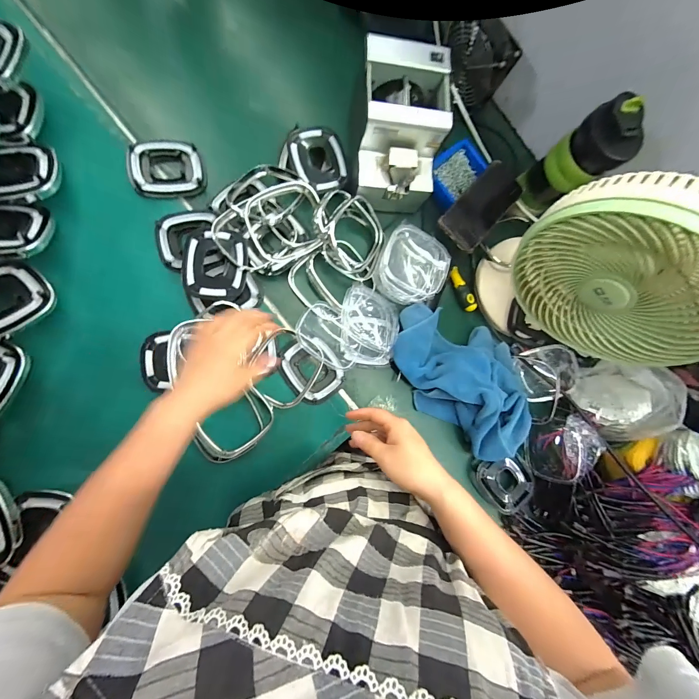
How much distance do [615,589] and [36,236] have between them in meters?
1.066

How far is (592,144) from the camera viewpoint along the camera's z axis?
0.455 metres

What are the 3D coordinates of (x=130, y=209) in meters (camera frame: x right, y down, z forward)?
(-0.390, -0.249, 0.560)

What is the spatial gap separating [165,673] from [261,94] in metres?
1.017

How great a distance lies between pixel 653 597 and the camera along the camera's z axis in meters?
0.549

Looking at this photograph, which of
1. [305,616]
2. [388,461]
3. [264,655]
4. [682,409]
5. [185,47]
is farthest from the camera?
[185,47]

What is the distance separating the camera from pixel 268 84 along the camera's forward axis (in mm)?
774

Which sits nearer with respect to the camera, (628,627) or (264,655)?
(264,655)

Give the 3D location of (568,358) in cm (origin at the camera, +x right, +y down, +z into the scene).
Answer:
(39.1, 1.6, 56.1)

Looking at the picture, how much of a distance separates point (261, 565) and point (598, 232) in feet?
1.450

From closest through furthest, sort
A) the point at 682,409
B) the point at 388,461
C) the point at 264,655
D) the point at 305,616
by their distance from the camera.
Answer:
the point at 264,655 < the point at 305,616 < the point at 388,461 < the point at 682,409

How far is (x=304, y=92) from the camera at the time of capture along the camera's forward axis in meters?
0.811

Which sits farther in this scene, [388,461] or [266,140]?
[266,140]

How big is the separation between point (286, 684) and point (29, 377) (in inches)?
20.90

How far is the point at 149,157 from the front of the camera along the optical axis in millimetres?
497

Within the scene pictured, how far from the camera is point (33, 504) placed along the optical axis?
0.439 metres

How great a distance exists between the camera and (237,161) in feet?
2.632

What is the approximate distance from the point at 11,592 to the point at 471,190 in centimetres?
91.8

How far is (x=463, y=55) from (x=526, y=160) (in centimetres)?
22.8

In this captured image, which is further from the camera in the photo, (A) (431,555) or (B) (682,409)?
(B) (682,409)

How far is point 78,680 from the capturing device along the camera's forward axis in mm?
160

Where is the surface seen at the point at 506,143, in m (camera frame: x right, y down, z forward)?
(0.322, -0.423, 0.646)

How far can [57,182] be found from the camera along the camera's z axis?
1.517 ft
